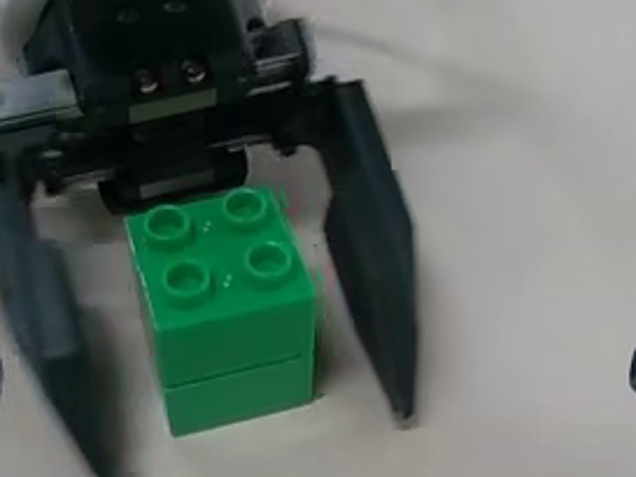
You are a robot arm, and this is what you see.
- Depth of the green cube @ (224, 280) from the viewer?
A) 80.6 centimeters
B) 17.0 centimeters
C) 37.1 centimeters
D) 7.8 centimeters
- B
- Is the green cube @ (224, 280) more than 5.2 centimeters in width?
A) No
B) Yes
- A
